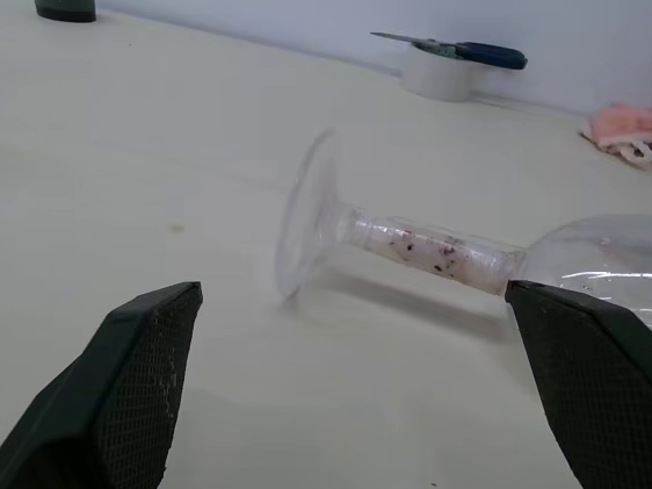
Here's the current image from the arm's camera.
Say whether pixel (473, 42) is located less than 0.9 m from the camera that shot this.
yes
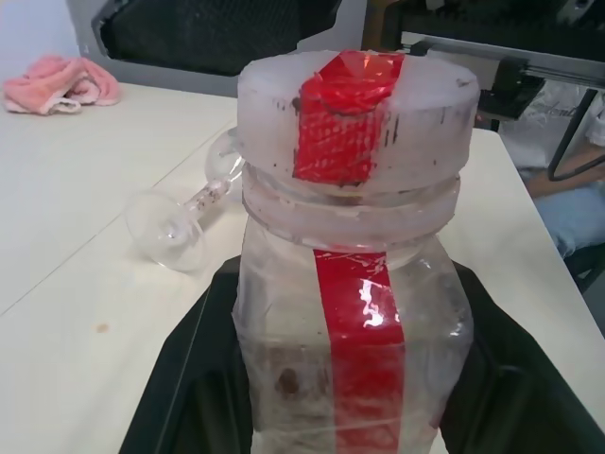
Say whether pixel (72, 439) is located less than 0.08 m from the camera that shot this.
no
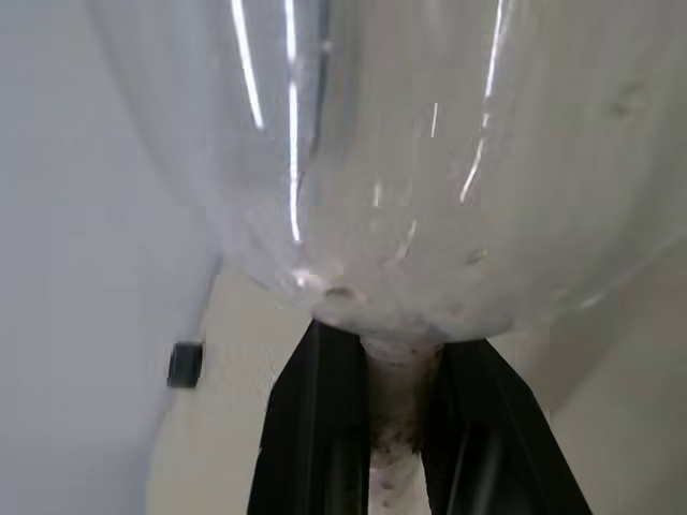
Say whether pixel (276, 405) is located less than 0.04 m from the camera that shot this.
no
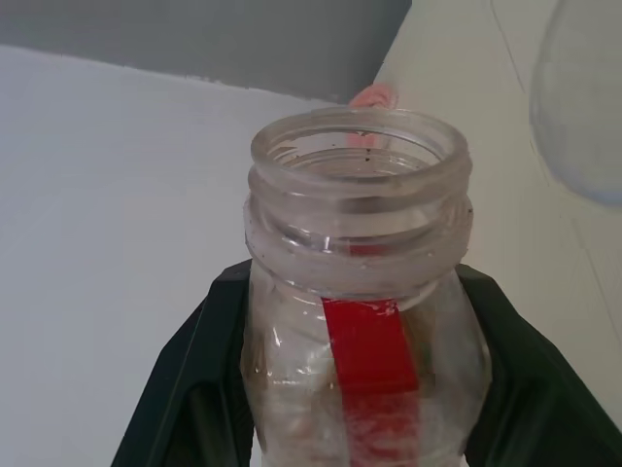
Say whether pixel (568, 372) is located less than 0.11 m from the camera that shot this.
yes
